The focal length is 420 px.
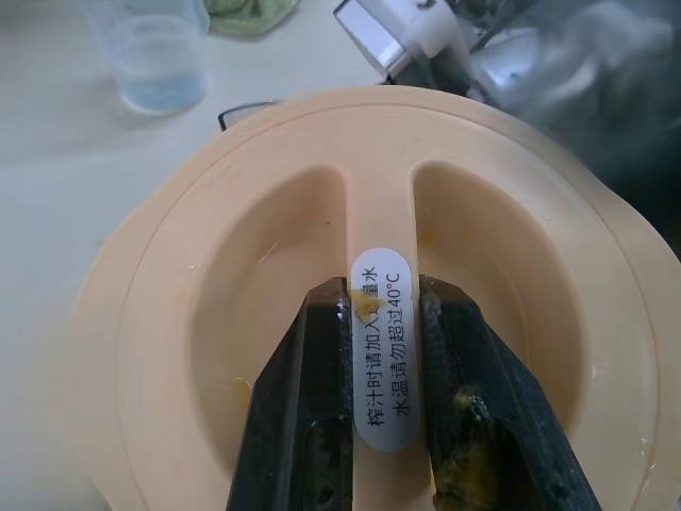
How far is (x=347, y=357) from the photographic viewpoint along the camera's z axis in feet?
0.224

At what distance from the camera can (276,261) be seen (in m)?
0.116

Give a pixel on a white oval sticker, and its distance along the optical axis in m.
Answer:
(383, 346), 0.079 m

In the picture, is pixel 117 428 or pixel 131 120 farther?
pixel 131 120

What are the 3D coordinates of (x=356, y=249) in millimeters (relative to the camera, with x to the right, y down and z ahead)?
(4, -2, 93)

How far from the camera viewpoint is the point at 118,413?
0.087 metres

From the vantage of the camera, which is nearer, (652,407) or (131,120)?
(652,407)

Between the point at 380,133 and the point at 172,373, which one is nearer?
the point at 172,373

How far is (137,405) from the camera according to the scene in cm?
8.7

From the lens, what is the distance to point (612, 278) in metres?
0.097

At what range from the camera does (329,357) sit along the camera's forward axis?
2.66 inches

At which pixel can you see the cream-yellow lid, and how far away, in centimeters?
(160, 318), 9.2 centimeters

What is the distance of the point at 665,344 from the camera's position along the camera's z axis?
0.090 meters

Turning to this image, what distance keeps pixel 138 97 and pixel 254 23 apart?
15.1cm

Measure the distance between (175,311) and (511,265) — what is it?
0.272 feet

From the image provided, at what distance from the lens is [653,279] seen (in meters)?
0.095

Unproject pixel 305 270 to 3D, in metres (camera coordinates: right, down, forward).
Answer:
(-0.009, 0.004, 0.115)

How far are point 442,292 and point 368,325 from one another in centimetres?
1.7
